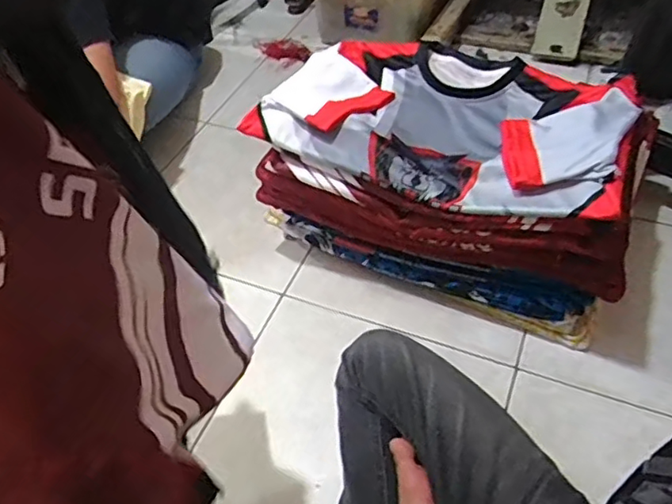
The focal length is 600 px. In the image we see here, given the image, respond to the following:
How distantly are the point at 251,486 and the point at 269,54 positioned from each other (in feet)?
3.555

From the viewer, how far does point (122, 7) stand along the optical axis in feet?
4.507

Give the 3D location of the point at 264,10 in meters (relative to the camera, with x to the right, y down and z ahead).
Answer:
(-0.207, -0.698, 1.719)

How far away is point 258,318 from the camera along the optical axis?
1.026 meters

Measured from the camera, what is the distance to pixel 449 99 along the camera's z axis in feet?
3.140

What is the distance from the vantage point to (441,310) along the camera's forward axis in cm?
97.1

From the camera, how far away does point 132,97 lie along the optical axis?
1.077 m

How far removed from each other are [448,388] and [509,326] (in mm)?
247

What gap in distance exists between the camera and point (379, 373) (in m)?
0.757

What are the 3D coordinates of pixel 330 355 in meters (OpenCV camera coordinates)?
(-0.008, 0.160, 0.933)

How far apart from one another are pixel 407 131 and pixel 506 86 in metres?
0.162

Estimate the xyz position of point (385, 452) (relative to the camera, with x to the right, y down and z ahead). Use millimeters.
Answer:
(59, 238, 716)

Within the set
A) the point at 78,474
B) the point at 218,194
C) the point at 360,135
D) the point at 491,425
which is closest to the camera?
the point at 78,474

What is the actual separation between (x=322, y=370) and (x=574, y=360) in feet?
1.223

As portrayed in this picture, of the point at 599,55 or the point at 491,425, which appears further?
the point at 599,55

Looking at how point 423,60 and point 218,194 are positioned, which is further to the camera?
point 218,194

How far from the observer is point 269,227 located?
3.717 ft

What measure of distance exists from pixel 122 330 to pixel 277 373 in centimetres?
57.3

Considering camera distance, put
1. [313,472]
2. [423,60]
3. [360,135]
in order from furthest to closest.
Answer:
[423,60] → [360,135] → [313,472]

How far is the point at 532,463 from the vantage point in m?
0.685

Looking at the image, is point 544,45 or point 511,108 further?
point 544,45

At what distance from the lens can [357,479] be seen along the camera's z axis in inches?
28.70

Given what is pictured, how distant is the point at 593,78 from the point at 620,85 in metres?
0.542
